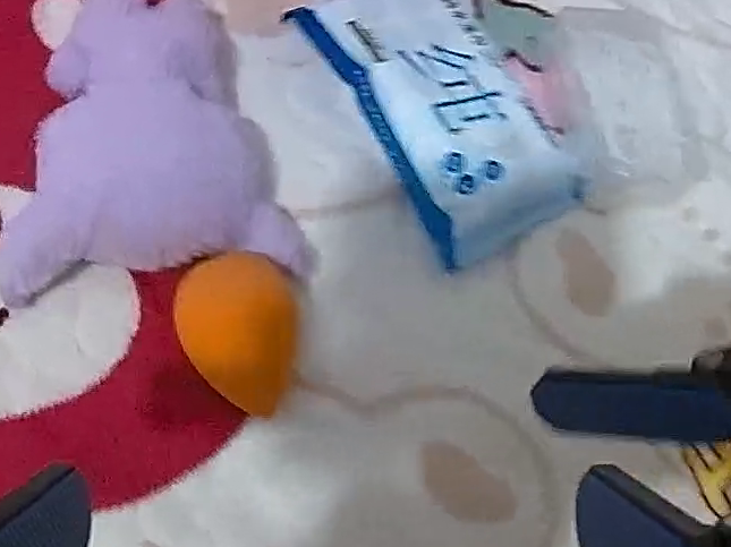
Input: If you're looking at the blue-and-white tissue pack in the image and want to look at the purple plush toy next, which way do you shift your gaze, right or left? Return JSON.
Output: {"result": "left"}
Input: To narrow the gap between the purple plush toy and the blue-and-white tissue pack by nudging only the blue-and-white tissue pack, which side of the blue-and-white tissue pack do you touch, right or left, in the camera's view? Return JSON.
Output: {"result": "right"}
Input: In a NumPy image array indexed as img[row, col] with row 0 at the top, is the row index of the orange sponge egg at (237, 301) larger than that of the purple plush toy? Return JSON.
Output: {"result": "yes"}
